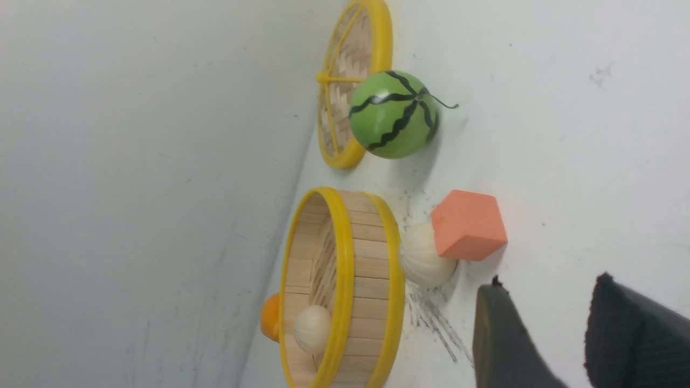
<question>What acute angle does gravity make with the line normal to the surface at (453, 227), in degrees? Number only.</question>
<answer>2</answer>
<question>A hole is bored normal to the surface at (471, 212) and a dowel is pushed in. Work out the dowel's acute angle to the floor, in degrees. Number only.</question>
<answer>0</answer>
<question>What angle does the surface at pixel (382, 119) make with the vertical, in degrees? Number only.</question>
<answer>37</answer>
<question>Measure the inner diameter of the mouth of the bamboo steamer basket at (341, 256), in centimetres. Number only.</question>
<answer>22</answer>
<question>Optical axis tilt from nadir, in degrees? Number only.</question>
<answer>70</answer>
